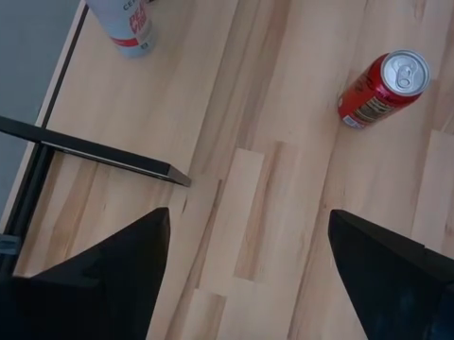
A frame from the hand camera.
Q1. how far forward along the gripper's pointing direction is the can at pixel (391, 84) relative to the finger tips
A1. 25.0 centimeters.

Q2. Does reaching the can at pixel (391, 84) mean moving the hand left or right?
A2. Right.

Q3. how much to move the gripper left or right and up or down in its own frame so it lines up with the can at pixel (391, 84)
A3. 16.5 centimeters right, then 3.3 centimeters up.

